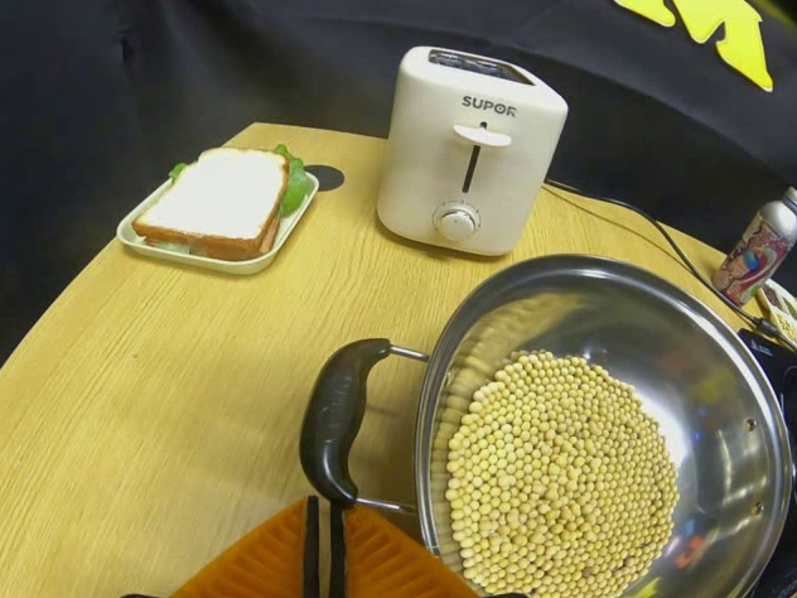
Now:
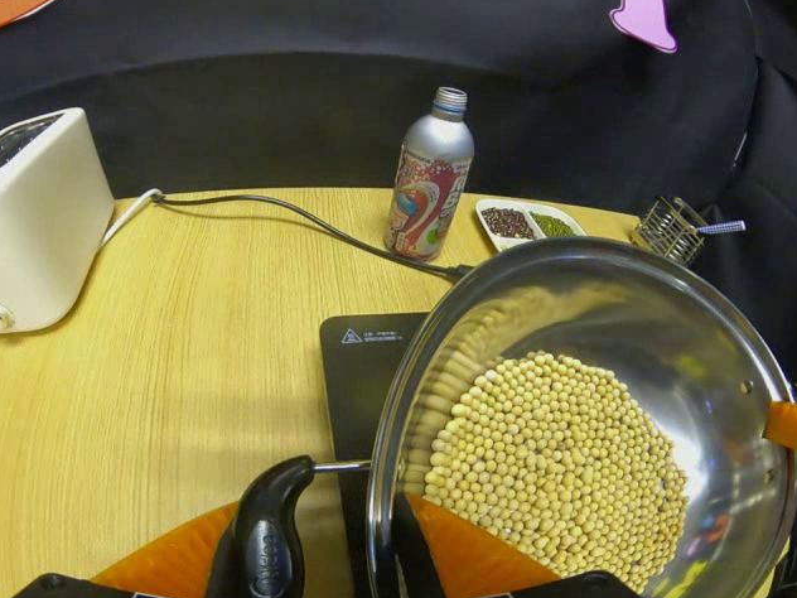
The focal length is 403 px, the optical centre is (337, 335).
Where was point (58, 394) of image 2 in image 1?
hidden
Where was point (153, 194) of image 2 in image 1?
hidden
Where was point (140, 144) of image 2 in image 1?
hidden
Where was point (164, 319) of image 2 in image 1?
hidden
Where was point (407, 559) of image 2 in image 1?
on the gripper
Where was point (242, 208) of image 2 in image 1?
[613, 215]
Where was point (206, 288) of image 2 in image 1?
hidden
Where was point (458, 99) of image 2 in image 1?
[794, 200]
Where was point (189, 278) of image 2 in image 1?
hidden
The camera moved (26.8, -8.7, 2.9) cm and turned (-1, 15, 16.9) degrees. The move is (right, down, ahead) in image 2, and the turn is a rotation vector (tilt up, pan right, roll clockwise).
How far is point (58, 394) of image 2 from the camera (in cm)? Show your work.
In image 1: hidden, so can't triangulate
Estimated depth ≈ 25.7 cm
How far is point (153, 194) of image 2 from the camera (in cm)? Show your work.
In image 1: hidden, so can't triangulate
Estimated depth ≈ 42.3 cm
